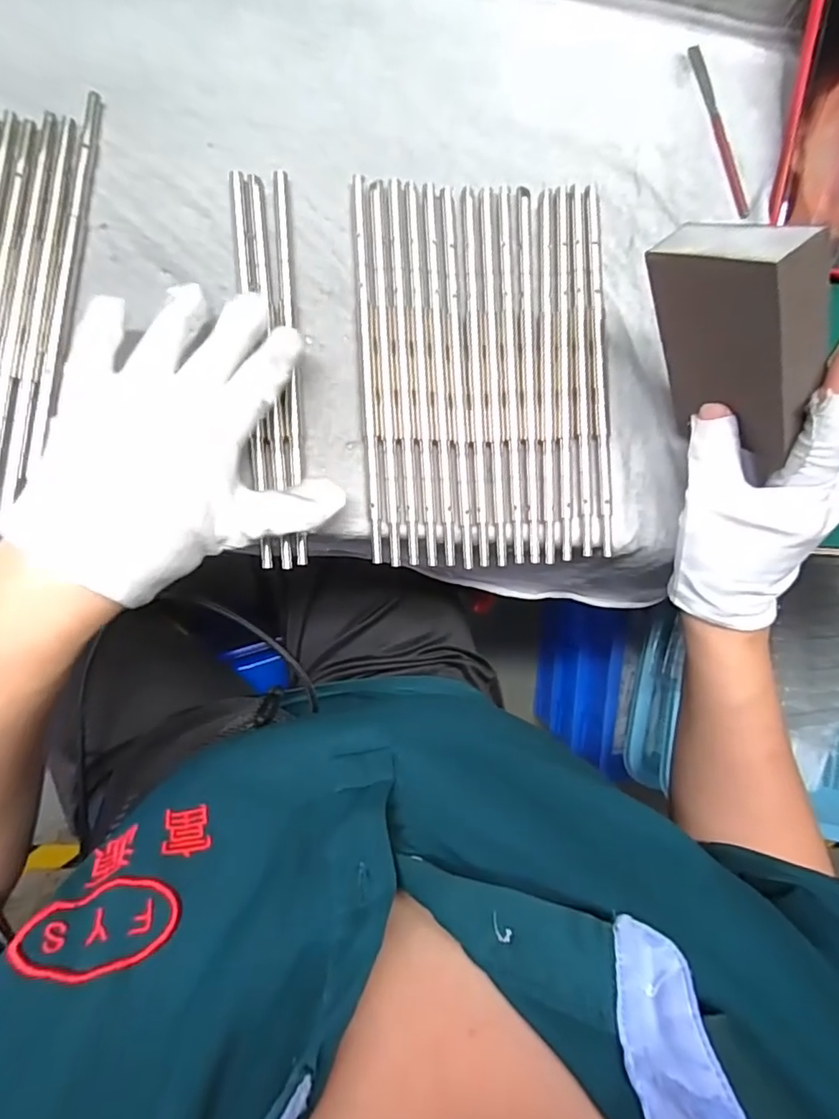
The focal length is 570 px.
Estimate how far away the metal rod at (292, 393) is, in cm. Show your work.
Edge pixels: (280, 172), (294, 565)
Real span ≈ 21.4 cm
Span in pixels = √((294 − 280)² + (565 − 172)²) = 393 px
Depth = focal length × real span / span in pixels = 570 × 21.4 / 393 = 31.0 cm
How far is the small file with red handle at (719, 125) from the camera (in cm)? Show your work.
Edge pixels: (692, 47), (747, 218)
Real span ≈ 10.9 cm
Span in pixels = √((747 − 692)² + (218 − 47)²) = 180 px
Depth = focal length × real span / span in pixels = 570 × 10.9 / 180 = 34.5 cm
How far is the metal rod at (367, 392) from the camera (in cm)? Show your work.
Edge pixels: (359, 176), (374, 562)
Real span ≈ 21.3 cm
Span in pixels = √((374 − 359)² + (562 − 176)²) = 386 px
Depth = focal length × real span / span in pixels = 570 × 21.3 / 386 = 31.5 cm
